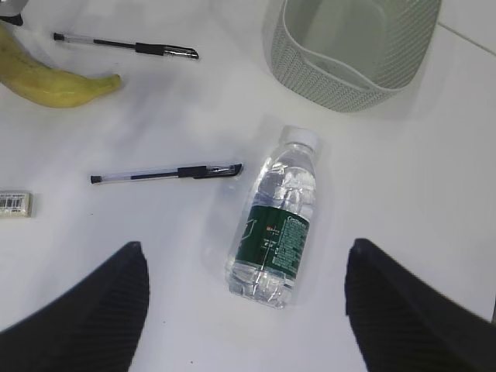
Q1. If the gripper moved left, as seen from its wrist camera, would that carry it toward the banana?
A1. yes

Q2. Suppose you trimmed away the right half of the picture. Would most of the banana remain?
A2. yes

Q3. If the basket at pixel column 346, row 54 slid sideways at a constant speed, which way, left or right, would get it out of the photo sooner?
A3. right

